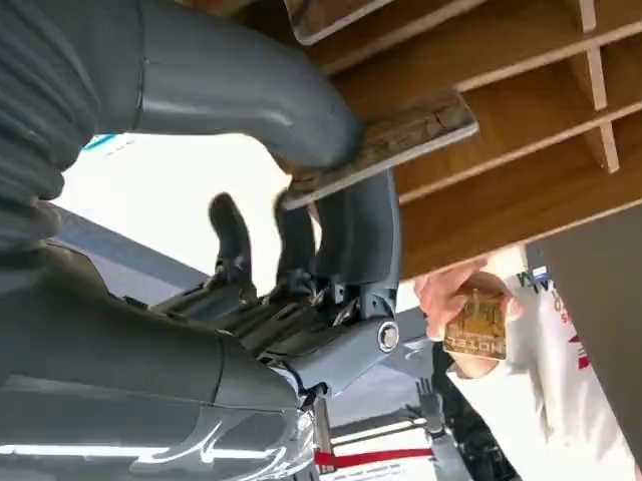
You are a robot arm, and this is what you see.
What distance is the point at 625,237 from the camera at? Answer in inches.
11.9
Quick one: depth of the organizer seen at 556,129? Answer in inches.
5.5
Please give distance of the point at 456,39 from the organizer seen at 556,129. Answer in inches.
1.8
Depth of the point at 551,134 from the viewer? Answer in inches.
5.5
For this image, determine the depth of the point at 456,39. Answer in inches.
5.5
In this image, which is closer: the point at 553,265 or the point at 482,144?
point at 482,144
